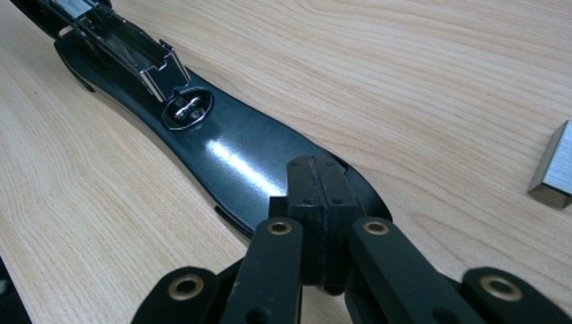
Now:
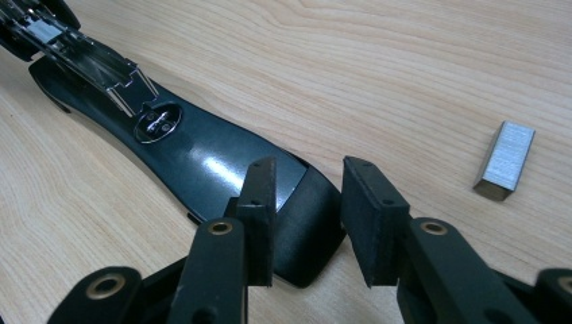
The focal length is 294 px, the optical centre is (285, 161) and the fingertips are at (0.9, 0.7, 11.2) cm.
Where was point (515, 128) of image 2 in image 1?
out of view
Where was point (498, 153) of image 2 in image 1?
[561, 155]
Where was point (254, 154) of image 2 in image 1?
[289, 149]
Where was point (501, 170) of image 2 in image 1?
[564, 174]
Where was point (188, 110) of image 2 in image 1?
[219, 97]
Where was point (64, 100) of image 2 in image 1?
[89, 79]
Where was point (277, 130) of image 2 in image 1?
[309, 119]
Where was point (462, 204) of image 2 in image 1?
[515, 209]
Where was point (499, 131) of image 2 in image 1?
[562, 131]
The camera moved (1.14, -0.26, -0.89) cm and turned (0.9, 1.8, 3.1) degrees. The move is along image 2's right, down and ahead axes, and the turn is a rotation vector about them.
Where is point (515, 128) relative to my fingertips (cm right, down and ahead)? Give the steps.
Match in image 1: out of view, so can't triangulate
Depth by eye ≈ 13.1 cm
Right of the camera ≈ 10.4 cm
Down from the camera ≈ -1.5 cm
From the fingertips = (right, down, depth) − fingertips = (10.4, -1.5, 13.1) − (0.9, 0.7, 11.2) = (9.5, -2.2, 1.9) cm
Is that point where the fingertips would close? no
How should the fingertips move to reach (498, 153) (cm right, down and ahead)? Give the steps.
Match in image 1: (561, 155)
Lens distortion: small
With the camera's turn undone = (561, 155) rotated by (-0.9, -1.8, -3.1) degrees = (543, 145)
Disparity in x = 543 − 498 = 45 px
Pixels from centre = 543 − 285 = 258 px
Depth = (focal length × move right − pixels from centre × move ahead) / disparity = (294 × 1.14 − 258 × (-0.89)) / 45 = (335.16 − (-229.62)) / 45 = 564.78 / 45 = 12.6 cm
Right of the camera = (x − centre x) × depth / focal length = (498 − 285) × 12.6 / 294 = 9.1 cm
Down from the camera = (y − centre y) × depth / focal length = (153 − 161) × 12.6 / 294 = -0.3 cm
From the fingertips = (right, down, depth) − fingertips = (9.1, -0.3, 12.6) − (0.9, 0.7, 11.2) = (8.2, -1.0, 1.4) cm
Is that point where the fingertips would close? no
